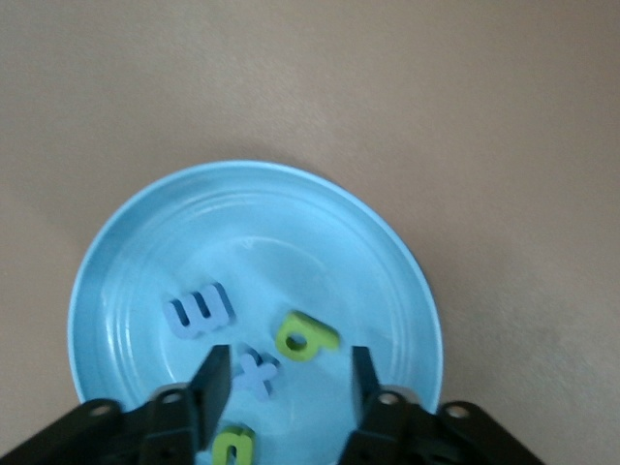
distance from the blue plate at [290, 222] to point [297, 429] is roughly 11.9 centimetres
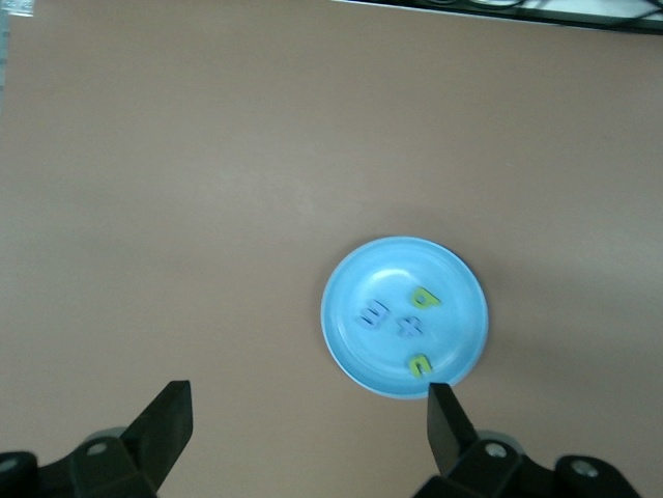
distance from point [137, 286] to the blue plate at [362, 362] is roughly 34.1 centimetres
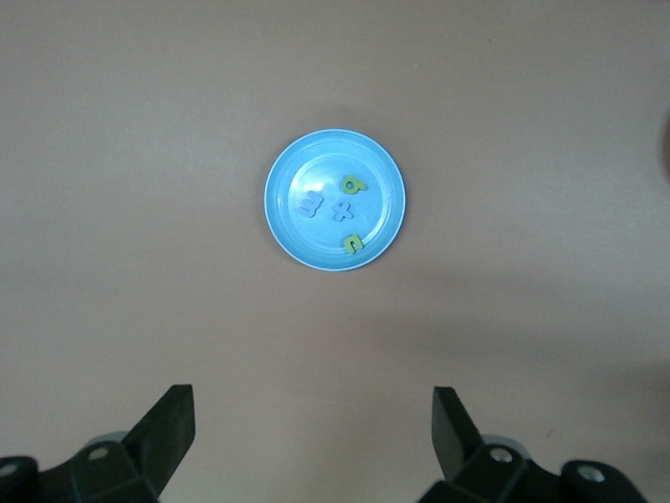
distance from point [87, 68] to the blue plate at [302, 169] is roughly 34.0 centimetres
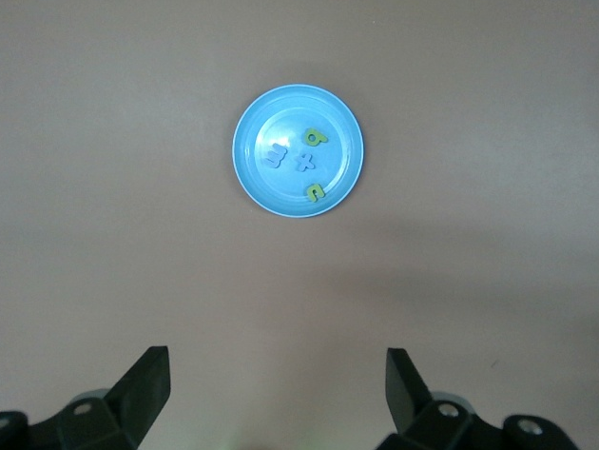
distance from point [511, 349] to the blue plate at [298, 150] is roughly 50.1 centimetres
